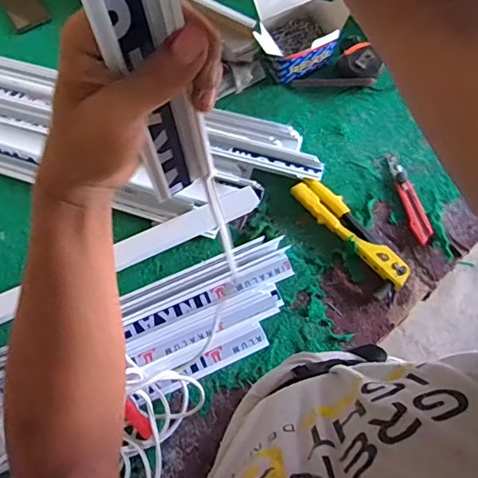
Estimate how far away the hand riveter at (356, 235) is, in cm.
85.7
